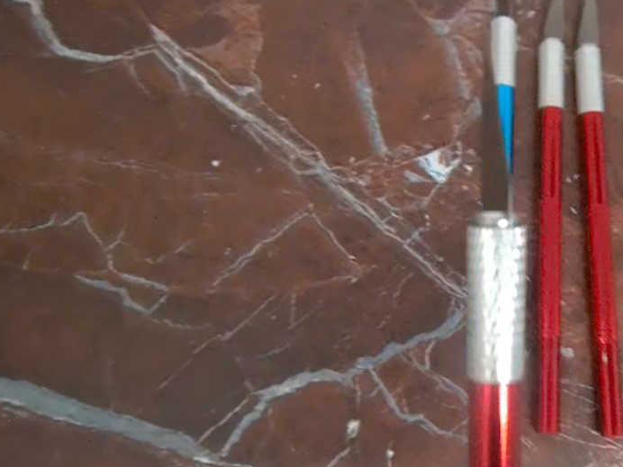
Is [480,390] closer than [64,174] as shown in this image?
Yes

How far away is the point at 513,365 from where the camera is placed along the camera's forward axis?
0.076m

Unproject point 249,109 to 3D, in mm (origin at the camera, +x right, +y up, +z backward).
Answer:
(-15, 34, -201)

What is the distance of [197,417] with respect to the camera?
0.611ft

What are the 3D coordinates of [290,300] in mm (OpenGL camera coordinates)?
(-5, -19, -188)

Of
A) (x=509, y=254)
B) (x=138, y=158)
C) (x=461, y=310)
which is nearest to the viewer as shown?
(x=509, y=254)

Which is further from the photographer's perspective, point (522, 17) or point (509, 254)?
point (522, 17)

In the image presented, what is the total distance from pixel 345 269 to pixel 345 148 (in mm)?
35

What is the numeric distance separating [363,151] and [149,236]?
0.215 feet

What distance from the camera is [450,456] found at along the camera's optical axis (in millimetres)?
171

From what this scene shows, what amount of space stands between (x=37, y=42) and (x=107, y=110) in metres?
0.027

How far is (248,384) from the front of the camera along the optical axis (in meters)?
0.185

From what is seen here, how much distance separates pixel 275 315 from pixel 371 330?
28mm

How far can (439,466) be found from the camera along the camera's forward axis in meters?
0.172

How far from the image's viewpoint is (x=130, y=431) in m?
0.188

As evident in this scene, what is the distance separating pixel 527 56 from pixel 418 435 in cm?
11.7

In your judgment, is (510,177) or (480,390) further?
(510,177)

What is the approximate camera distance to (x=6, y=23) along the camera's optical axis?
21.6cm

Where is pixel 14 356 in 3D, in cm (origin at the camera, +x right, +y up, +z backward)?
(-7.8, -3.4, -19.8)

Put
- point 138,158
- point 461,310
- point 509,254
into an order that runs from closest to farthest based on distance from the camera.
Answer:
point 509,254
point 461,310
point 138,158

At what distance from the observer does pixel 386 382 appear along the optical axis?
7.04 inches

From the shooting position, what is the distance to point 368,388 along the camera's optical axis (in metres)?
0.179

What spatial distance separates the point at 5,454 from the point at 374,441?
0.100 meters
